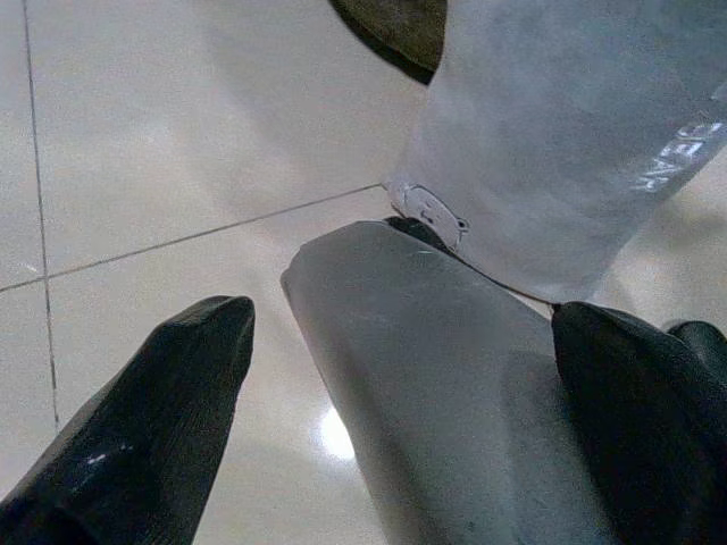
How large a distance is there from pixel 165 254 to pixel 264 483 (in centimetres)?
27.2

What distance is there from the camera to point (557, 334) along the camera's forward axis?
0.093m

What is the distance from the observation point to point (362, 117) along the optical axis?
0.570 metres

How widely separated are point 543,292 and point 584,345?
428 millimetres

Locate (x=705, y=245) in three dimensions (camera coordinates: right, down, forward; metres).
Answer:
(0.378, -0.033, 0.516)

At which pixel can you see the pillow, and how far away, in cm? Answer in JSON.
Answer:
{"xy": [567, 136], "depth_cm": 30.2}

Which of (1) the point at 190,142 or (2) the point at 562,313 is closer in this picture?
(2) the point at 562,313

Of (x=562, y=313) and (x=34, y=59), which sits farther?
(x=34, y=59)

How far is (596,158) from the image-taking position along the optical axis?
303 millimetres

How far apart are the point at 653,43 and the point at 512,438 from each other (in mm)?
242

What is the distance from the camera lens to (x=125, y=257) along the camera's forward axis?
1.731ft

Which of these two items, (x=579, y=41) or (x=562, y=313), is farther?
(x=579, y=41)

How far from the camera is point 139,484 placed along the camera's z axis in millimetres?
60

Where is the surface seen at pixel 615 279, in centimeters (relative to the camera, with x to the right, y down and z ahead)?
(27.0, 0.5, 50.6)

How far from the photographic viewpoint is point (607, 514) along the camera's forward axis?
7.6 cm

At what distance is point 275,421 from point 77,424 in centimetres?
43.3

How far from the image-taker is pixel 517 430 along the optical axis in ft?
0.303

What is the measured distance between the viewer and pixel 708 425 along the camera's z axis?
6.0 centimetres
